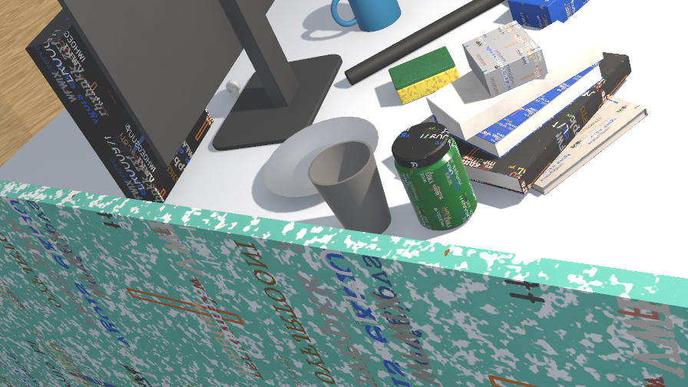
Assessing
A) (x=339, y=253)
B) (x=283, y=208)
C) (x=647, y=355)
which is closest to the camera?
(x=647, y=355)

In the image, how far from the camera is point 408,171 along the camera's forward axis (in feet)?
3.211

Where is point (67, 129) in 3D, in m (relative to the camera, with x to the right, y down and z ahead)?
(-0.511, -0.118, 1.633)

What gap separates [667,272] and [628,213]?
3.90 inches

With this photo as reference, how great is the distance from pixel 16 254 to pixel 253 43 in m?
0.503

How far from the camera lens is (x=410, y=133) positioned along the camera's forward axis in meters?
1.001

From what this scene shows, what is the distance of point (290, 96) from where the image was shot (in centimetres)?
137.8

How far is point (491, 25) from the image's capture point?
4.419ft

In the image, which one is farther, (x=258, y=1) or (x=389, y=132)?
(x=258, y=1)

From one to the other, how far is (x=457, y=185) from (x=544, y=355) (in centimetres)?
44.4

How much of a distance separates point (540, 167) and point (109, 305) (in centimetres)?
50.1

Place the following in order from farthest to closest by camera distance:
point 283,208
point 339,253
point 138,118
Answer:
1. point 283,208
2. point 138,118
3. point 339,253

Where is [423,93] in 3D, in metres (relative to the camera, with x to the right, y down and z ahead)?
(0.113, -0.143, 1.259)

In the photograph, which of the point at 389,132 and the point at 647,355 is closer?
the point at 647,355

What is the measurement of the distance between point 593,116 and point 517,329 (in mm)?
575

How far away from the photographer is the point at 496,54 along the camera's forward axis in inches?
41.04

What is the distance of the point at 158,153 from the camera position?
1.120 meters

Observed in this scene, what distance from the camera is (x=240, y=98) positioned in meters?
1.448

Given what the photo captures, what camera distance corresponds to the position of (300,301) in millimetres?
684

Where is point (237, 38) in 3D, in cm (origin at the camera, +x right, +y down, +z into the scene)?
(-15.7, -22.8, 130.6)

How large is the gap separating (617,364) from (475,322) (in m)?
0.093

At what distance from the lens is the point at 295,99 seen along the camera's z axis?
4.520ft

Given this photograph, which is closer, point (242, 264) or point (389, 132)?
point (242, 264)
